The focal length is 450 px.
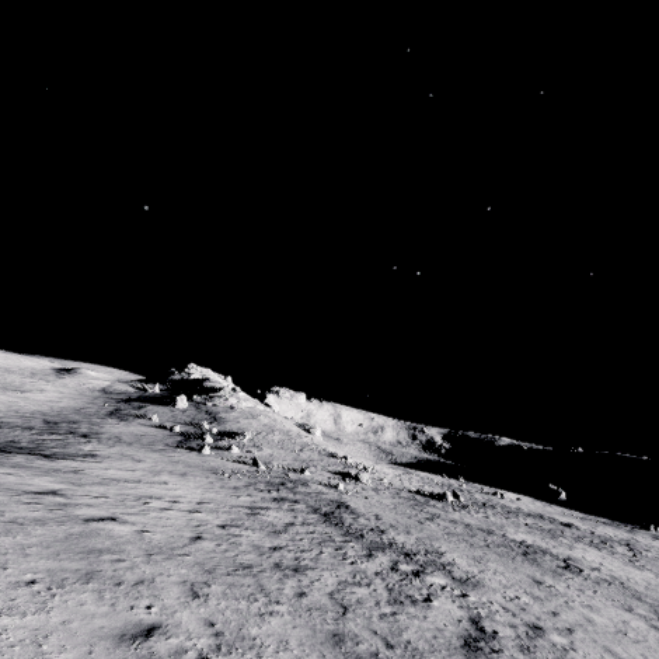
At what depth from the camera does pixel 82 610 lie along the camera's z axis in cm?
666

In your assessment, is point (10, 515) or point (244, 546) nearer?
point (10, 515)

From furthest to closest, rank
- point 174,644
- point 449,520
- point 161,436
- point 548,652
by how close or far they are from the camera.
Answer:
1. point 161,436
2. point 449,520
3. point 548,652
4. point 174,644

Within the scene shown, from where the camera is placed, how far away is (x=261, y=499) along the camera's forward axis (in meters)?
26.8

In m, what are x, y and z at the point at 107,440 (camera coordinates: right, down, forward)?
(-22.48, 11.51, 42.65)

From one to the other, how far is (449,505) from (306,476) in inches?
691

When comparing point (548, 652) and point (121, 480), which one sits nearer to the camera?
point (548, 652)

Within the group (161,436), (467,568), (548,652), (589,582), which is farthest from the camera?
(161,436)

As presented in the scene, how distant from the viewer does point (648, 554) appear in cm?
4684

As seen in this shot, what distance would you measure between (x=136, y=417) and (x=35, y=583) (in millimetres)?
71784

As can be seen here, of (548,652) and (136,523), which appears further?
(136,523)

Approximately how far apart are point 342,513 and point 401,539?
543cm

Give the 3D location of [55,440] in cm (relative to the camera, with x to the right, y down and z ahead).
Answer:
(-2312, 961, 3522)

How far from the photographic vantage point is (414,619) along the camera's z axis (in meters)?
11.6

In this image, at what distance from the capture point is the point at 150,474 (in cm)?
2722

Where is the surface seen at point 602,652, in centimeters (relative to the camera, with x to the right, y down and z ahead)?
(777, 941, 1319)

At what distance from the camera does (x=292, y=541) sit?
1713 cm

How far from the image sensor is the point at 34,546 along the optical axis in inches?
353

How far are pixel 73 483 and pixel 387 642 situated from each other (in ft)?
47.5

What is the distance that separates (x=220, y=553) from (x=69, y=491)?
7.05 meters

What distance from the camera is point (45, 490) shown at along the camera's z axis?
14.7 m

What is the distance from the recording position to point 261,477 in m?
39.5

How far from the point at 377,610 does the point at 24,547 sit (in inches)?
340
